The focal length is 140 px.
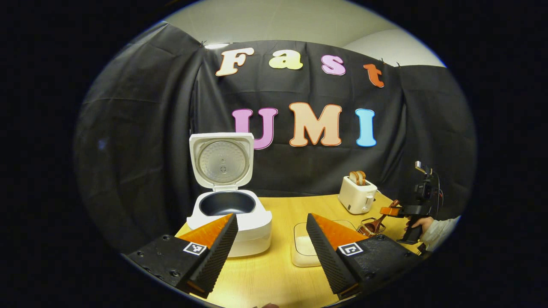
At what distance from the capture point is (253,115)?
0.798m

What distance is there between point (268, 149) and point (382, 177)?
0.835 meters

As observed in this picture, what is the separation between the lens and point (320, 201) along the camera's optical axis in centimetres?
67.6

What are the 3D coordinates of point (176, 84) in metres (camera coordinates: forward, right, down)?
(0.539, -0.570, -0.481)

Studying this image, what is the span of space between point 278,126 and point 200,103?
1.778 feet

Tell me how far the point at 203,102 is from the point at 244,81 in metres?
0.315

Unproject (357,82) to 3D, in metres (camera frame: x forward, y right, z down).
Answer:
(0.646, 0.556, -0.561)

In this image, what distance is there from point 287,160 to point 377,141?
62.9 cm

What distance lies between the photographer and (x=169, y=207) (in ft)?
1.759

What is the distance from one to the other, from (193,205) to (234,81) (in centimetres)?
99.1

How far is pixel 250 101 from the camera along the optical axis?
783mm

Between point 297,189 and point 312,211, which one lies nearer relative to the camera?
point 312,211

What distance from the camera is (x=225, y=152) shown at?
46.6 centimetres

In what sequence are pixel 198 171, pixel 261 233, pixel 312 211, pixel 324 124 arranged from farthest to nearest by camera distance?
pixel 324 124 > pixel 312 211 > pixel 198 171 > pixel 261 233

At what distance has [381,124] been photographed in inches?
26.85

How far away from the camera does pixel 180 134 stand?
0.665 meters

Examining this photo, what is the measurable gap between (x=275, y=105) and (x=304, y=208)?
67.2 cm

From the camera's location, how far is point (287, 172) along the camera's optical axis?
83.8 cm

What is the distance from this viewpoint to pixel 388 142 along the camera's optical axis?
69.2 centimetres

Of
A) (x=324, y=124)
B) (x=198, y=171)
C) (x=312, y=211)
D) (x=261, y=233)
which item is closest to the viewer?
(x=261, y=233)

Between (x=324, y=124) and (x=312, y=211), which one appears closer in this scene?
(x=312, y=211)

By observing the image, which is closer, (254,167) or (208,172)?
(208,172)

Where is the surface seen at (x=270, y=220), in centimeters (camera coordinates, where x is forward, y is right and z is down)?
(29.5, -0.7, 17.2)
